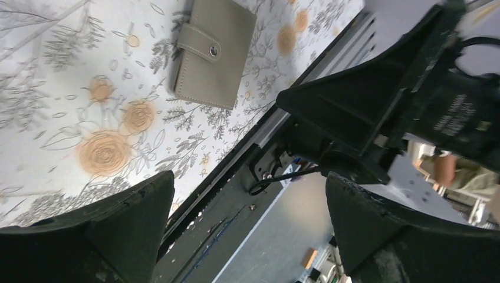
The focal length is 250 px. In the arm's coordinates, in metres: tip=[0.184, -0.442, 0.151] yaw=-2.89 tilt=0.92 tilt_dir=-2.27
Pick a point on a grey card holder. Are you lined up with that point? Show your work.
Grey card holder: at (214, 39)
Spot straight below the gripper: (142, 126)
Offset right in the image ≈ 0.072 m
Offset up in the image ≈ 0.074 m
Image right, in the arm's axes = (cos(yaw), sin(yaw)) = (cos(-2.89), sin(-2.89)) = (-0.969, -0.249)
Image up, in the arm's axes = (-sin(yaw), cos(yaw)) = (0.249, -0.969)
Move = offset right · image right + offset up · image up = 0.072 · (-0.969, -0.249) + 0.074 · (0.249, -0.969) = (-0.051, -0.090) m
New position = tip + move = (0.184, -0.442) + (-0.051, -0.090) = (0.133, -0.532) m
Distance to move = √((-0.051)² + (-0.090)²) = 0.103 m
Lined up (within 0.02 m)? 0.103 ≥ 0.02, so no
